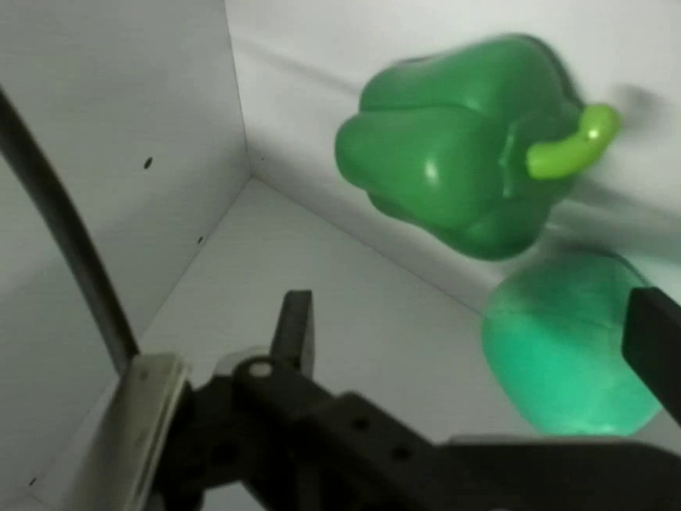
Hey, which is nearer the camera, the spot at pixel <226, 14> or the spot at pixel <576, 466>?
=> spot at pixel <576, 466>
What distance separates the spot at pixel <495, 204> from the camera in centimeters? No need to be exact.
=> 12
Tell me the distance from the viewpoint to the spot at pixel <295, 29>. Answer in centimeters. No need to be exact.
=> 18
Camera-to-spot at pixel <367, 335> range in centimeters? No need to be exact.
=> 33
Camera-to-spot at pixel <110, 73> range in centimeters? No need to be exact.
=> 16
